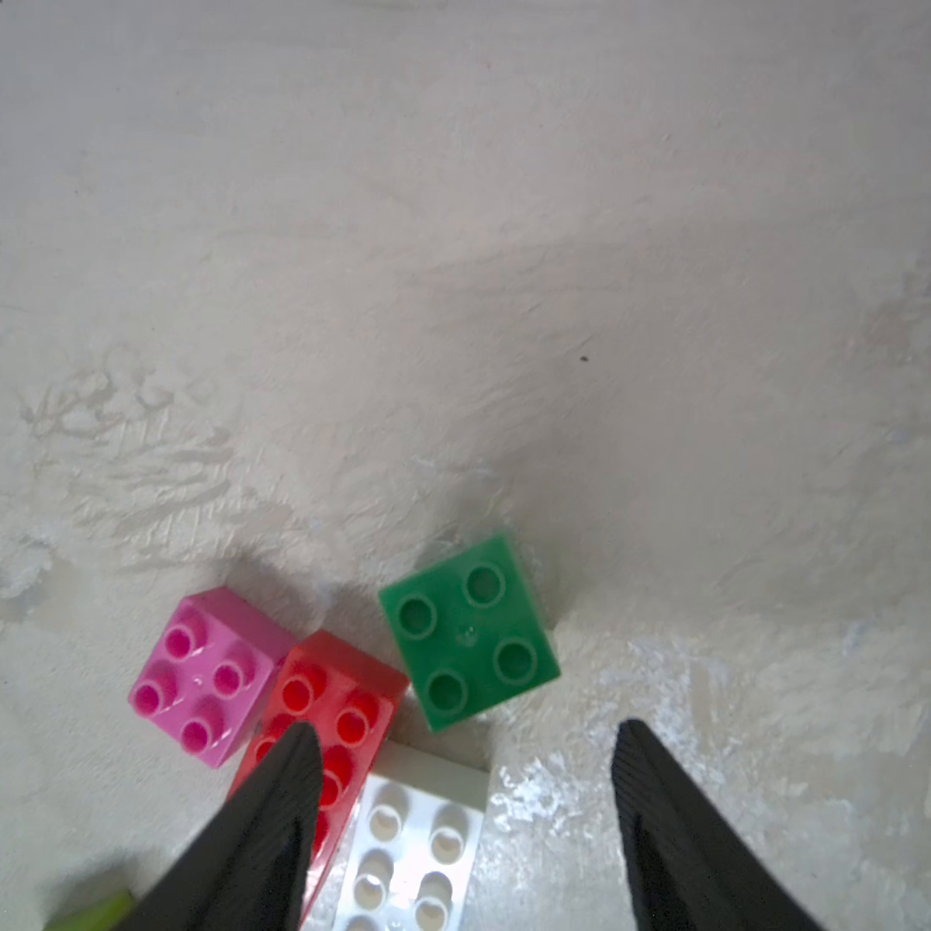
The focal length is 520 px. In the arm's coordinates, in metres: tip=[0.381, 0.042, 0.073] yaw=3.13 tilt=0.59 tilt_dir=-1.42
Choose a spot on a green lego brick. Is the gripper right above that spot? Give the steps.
Green lego brick: pixel (462, 612)
Where the gripper would land: (479, 719)
Gap right in the picture ≈ -0.004 m
Gap up in the picture ≈ 0.022 m
Picture right, in the arm's axes = (cos(yaw), sin(yaw)) = (cos(3.13), sin(3.13)) = (-1.000, 0.012)
Picture up, in the arm's axes = (-sin(yaw), cos(yaw)) = (-0.012, -1.000)
Move = gap right · picture right + gap up · picture up = -0.004 · (-1.000, 0.012) + 0.022 · (-0.012, -1.000) = (0.004, -0.022) m
Goal = tip + move = (0.381, 0.042) + (0.004, -0.022) = (0.385, 0.020) m
Length of the move = √(0.004² + (-0.022)²) = 0.022 m
Lined up (within 0.02 m)? 0.022 ≥ 0.02, so no
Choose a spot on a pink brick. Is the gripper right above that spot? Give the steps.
Pink brick: pixel (219, 654)
Where the gripper would land: (479, 719)
Gap right in the picture ≈ -0.073 m
Gap up in the picture ≈ 0.006 m
Picture right, in the arm's axes = (cos(yaw), sin(yaw)) = (cos(3.13), sin(3.13)) = (-1.000, 0.012)
Picture up, in the arm's axes = (-sin(yaw), cos(yaw)) = (-0.012, -1.000)
Move = gap right · picture right + gap up · picture up = -0.073 · (-1.000, 0.012) + 0.006 · (-0.012, -1.000) = (0.073, -0.007) m
Goal = tip + move = (0.381, 0.042) + (0.073, -0.007) = (0.454, 0.035) m
Length of the move = √(0.073² + (-0.007)²) = 0.073 m
Lined up (within 0.02 m)? 0.073 ≥ 0.02, so no
